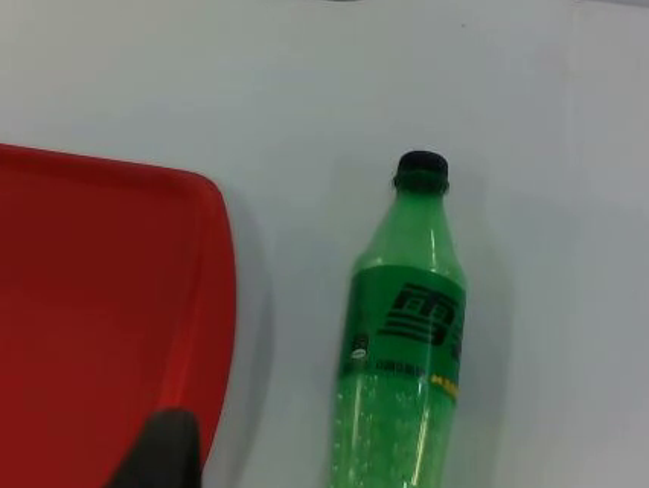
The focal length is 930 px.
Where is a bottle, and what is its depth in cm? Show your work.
Pixel: (402, 330)
Endpoints: (341, 351), (458, 363)
Size in pixels = √((458 − 341)² + (363 − 351)²) = 118 px
Real size ≈ 5.8 cm
Distance = focal length × real size ÷ size in pixels = 930 × 5.8 ÷ 118 = 45.7 cm
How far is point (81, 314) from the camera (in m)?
0.53
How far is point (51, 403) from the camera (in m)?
0.50
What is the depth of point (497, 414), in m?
0.50
